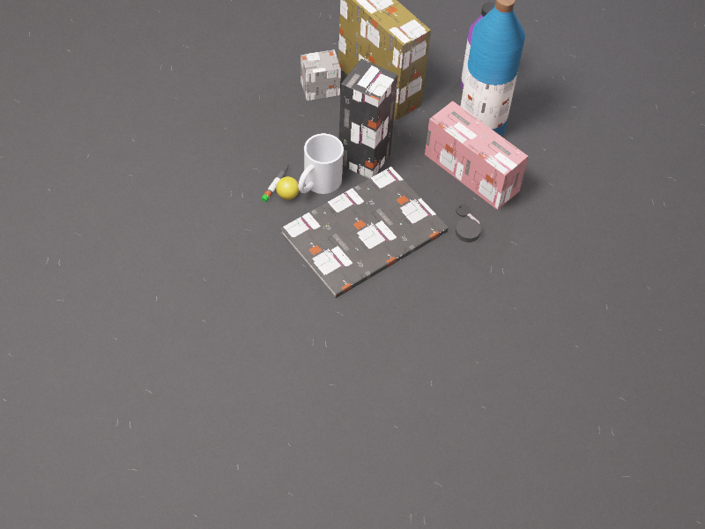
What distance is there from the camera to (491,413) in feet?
6.045

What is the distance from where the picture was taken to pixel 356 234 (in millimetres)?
2010

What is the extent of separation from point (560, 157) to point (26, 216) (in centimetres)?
94.8

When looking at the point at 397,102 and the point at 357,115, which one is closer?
the point at 357,115

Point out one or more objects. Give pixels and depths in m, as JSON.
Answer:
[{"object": "cap", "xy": [468, 230], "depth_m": 2.025}, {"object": "box", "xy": [475, 154], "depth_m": 2.014}]

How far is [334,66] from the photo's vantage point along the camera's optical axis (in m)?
2.147

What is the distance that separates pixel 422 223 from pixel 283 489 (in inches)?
21.10

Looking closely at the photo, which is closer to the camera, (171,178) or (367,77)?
(367,77)

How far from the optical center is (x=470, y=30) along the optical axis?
83.40 inches

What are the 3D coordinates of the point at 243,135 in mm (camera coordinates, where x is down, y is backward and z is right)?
(-234, -2142, -197)

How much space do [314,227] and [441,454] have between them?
46.1cm

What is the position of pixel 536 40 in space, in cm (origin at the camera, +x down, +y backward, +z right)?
(-43.5, -230.3, 35.8)

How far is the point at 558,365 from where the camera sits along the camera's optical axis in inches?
74.61

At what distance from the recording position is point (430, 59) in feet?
7.431

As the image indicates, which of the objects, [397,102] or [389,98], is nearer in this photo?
[389,98]

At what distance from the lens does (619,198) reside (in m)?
2.091

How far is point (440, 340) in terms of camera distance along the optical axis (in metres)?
1.913

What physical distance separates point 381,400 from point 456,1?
0.911 m
